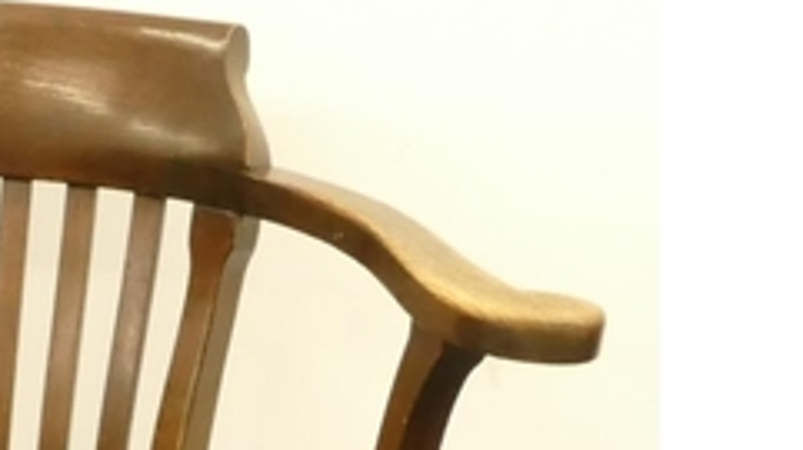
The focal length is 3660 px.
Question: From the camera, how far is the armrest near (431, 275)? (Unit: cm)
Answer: 192 cm, roughly.

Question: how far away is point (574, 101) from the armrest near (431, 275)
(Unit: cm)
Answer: Estimated: 56 cm.

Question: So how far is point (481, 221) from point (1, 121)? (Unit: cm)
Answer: Straight line: 41 cm.

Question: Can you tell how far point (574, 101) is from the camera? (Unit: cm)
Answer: Roughly 242 cm from the viewpoint.

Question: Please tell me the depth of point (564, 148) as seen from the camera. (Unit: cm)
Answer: About 244 cm from the camera.

